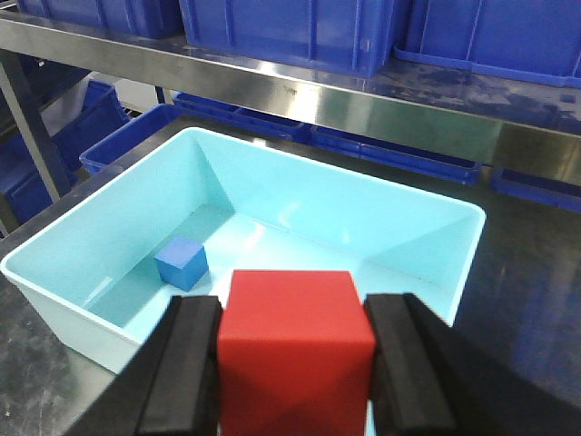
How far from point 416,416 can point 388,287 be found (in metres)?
0.381

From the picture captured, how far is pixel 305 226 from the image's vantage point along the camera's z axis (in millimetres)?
490

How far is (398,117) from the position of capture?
1.825 feet

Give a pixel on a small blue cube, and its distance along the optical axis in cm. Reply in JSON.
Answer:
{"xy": [182, 263], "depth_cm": 41.9}

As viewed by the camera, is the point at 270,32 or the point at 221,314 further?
the point at 270,32

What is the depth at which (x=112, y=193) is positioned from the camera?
0.416 meters

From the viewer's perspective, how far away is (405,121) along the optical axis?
0.555 metres

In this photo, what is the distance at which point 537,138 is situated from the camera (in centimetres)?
49.6

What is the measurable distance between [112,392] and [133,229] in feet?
1.294

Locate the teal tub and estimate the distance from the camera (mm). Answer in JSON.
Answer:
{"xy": [54, 273], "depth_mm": 382}

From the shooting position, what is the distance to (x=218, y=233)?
0.502m

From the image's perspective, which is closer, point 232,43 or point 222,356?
point 222,356

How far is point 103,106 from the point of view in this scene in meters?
1.647

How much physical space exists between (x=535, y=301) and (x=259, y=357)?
0.423m

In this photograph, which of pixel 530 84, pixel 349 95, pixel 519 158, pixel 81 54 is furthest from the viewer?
pixel 81 54

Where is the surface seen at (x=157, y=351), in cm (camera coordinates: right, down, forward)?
(-2.6, 2.9, 8.9)

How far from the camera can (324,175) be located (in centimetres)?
44.1

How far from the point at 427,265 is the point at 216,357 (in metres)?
0.377

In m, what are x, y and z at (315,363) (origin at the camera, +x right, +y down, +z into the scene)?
(0.005, 0.035, 0.098)

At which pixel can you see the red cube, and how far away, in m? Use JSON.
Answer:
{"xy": [292, 318], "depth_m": 0.103}
